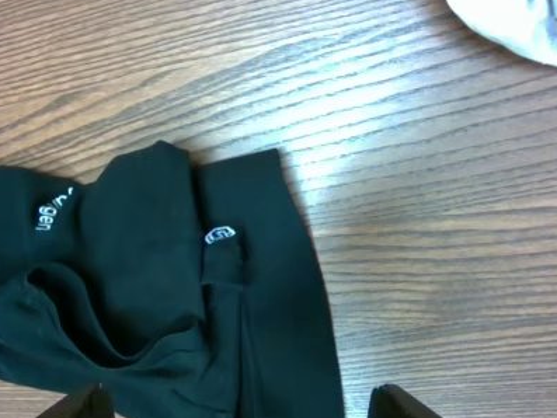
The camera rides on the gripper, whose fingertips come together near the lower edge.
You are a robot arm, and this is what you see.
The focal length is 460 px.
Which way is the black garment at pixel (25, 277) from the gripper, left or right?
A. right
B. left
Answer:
B. left
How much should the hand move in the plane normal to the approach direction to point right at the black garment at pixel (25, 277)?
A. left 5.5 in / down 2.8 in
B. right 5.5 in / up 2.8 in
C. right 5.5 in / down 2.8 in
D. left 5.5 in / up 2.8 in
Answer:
A. left 5.5 in / down 2.8 in
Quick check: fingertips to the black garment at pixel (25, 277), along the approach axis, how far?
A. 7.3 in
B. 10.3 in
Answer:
A. 7.3 in
